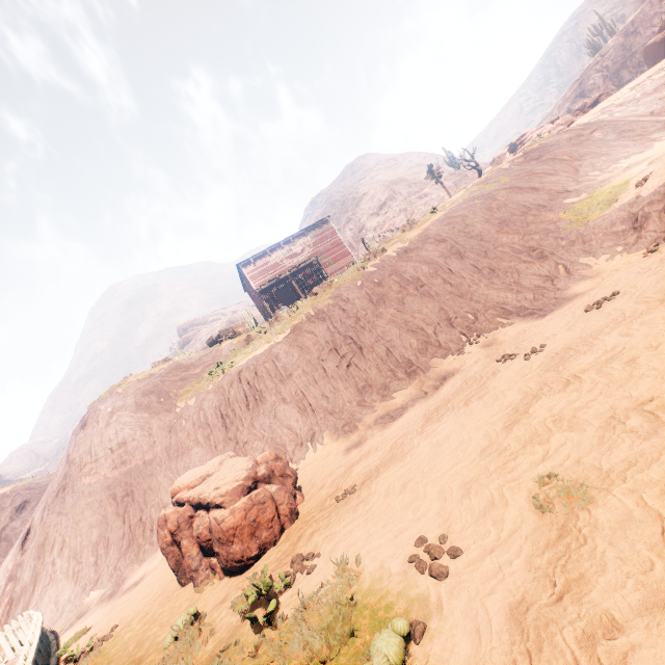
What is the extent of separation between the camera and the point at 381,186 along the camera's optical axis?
6006 centimetres

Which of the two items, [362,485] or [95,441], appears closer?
[362,485]

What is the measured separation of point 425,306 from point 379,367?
3139 mm

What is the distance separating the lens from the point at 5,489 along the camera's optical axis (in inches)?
1433

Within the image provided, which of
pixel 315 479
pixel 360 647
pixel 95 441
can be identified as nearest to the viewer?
pixel 360 647

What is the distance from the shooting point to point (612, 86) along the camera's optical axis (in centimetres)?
4909

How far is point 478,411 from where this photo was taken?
6652mm

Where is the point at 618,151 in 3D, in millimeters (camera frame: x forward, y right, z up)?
(15531, 13371, 8469)

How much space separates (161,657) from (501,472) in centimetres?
602

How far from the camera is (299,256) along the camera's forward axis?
32.0 meters

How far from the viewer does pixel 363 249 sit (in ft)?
167

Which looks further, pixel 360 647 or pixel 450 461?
pixel 450 461

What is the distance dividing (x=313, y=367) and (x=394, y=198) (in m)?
51.0

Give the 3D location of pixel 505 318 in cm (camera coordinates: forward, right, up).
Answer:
(1154, 600, 49)

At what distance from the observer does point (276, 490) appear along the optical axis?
732 cm

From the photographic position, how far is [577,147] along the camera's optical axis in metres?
17.2

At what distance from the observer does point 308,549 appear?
5695 mm

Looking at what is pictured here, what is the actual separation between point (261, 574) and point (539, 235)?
48.6 ft

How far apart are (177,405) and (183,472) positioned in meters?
4.23

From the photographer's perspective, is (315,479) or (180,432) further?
(180,432)

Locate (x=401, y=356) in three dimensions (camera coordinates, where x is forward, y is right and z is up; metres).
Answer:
(12.67, 2.63, -0.93)

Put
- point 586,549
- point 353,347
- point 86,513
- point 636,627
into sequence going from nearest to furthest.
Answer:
point 636,627, point 586,549, point 353,347, point 86,513

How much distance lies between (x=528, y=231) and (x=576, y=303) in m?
6.09
